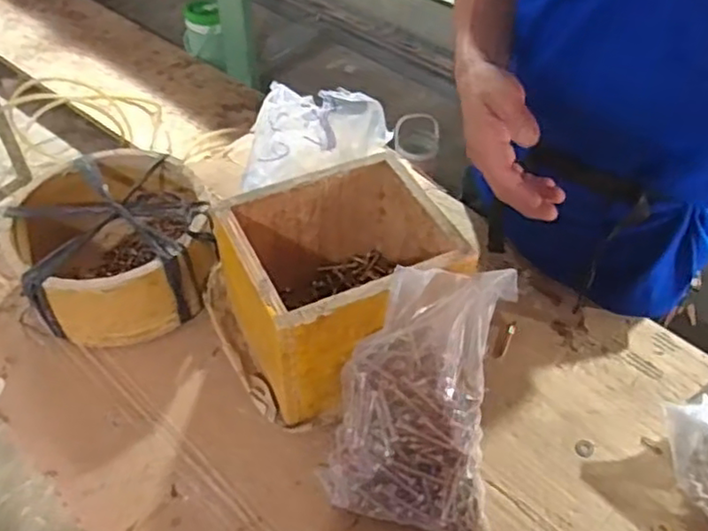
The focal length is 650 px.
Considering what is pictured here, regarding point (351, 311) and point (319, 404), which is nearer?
point (351, 311)

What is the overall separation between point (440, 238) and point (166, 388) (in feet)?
1.124

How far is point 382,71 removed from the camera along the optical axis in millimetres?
2595

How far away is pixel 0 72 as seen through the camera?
8.414ft

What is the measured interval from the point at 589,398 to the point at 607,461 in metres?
0.074

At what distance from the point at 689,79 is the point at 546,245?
25.0 centimetres

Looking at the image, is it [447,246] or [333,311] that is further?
[447,246]

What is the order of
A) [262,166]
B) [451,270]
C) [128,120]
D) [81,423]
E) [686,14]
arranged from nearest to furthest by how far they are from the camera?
[686,14]
[451,270]
[81,423]
[262,166]
[128,120]

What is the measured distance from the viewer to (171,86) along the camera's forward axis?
247.4cm

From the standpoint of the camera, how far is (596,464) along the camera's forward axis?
673mm

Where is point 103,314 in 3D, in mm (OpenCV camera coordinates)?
(-271, 53, 722)

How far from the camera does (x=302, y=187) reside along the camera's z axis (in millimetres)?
693

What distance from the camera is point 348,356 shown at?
0.635m

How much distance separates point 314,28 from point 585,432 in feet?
7.463

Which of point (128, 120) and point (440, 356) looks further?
point (128, 120)

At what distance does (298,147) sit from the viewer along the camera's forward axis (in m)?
0.812

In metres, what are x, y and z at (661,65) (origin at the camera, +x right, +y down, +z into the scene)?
(0.274, -0.178, 0.566)

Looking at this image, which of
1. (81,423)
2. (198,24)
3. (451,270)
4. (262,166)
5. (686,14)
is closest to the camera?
(686,14)

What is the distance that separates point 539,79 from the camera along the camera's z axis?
2.181 feet

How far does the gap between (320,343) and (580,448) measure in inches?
12.23

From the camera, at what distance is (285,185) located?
69.1 centimetres

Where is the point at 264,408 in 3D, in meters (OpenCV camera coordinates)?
(-0.095, 0.152, 0.695)

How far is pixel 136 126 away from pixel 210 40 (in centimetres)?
53.5
